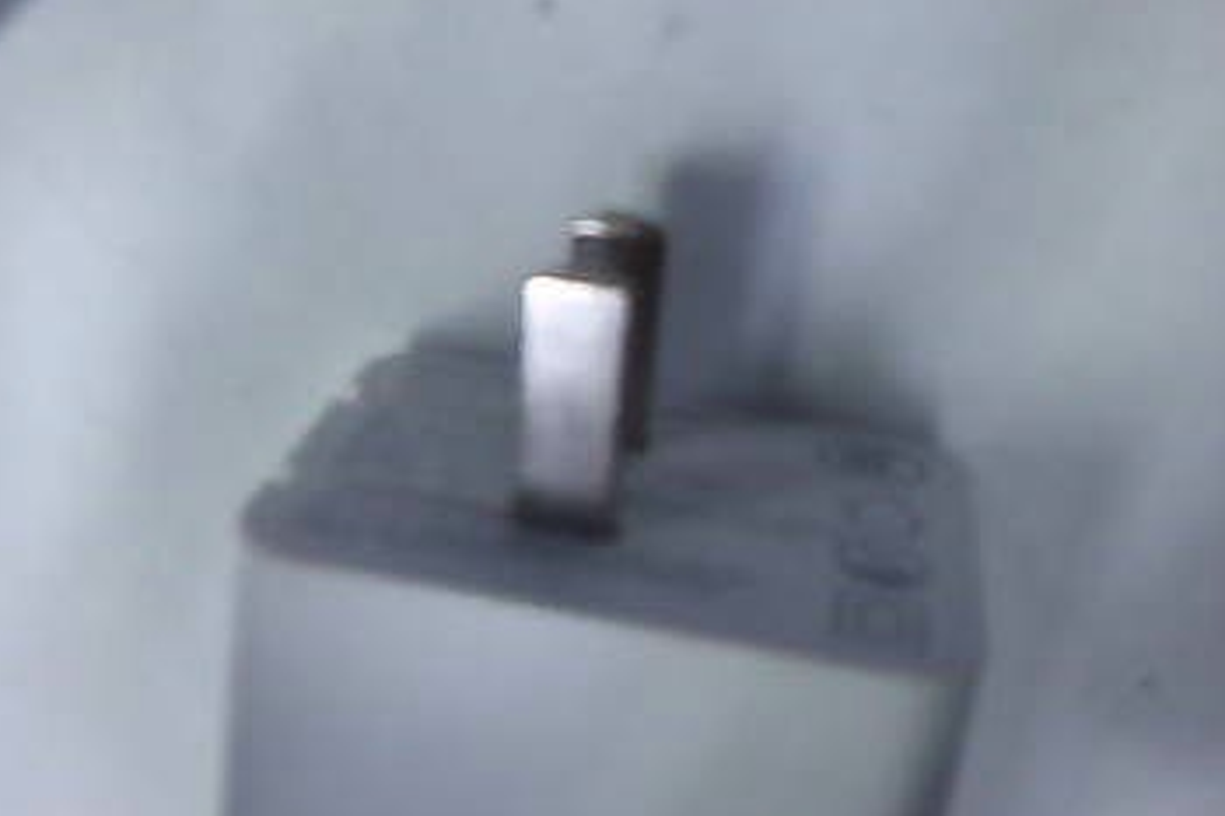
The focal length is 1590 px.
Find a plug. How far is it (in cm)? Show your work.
Location: (600, 677)
Endpoints: (236, 662), (963, 701)
Size in pixels = √((963 − 236)² + (701 − 662)²) = 728 px
Real size ≈ 4.0 cm
Distance from the camera = focal length × real size ÷ size in pixels = 1590 × 4.0 ÷ 728 = 8.7 cm
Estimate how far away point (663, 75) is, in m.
0.109
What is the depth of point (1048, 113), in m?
0.108
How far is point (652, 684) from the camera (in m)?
0.085
